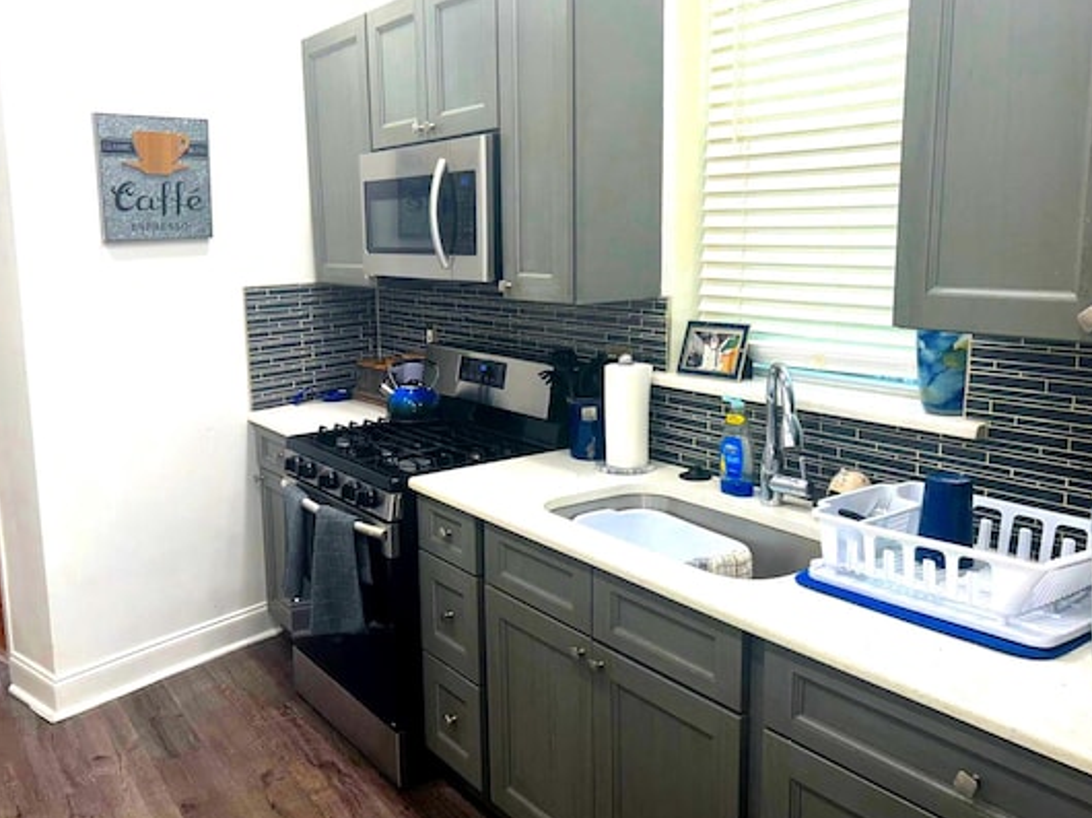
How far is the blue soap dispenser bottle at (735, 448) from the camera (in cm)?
237.1
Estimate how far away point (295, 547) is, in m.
3.02
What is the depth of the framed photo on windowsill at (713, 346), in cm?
258.0
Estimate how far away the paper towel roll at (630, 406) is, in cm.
258.4
